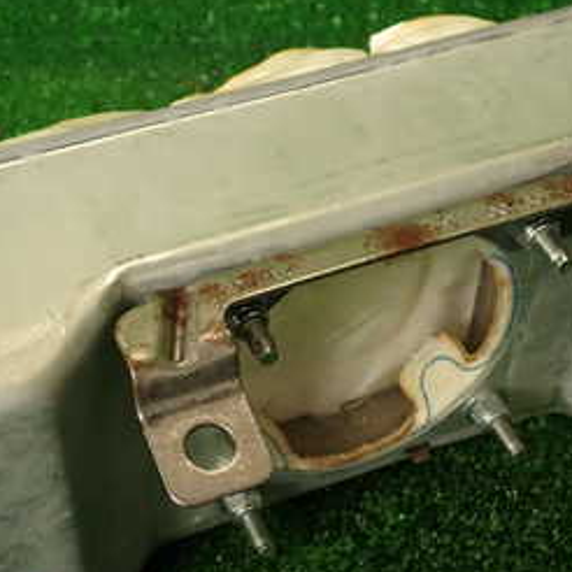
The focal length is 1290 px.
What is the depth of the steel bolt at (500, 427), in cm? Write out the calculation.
Edges: (471, 398), (525, 452)
Physical span ≈ 2.6 cm
Span in the image = sqrt((525 - 471)^2 + (452 - 398)^2) = 76 px
Distance from the camera = focal length * physical span / span in the image = 1290 * 2.6 / 76 = 44.1 cm
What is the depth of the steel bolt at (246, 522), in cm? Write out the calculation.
Edges: (240, 492), (259, 556)
Physical span ≈ 2.2 cm
Span in the image = sqrt((259 - 240)^2 + (556 - 492)^2) = 67 px
Distance from the camera = focal length * physical span / span in the image = 1290 * 2.2 / 67 = 42.4 cm
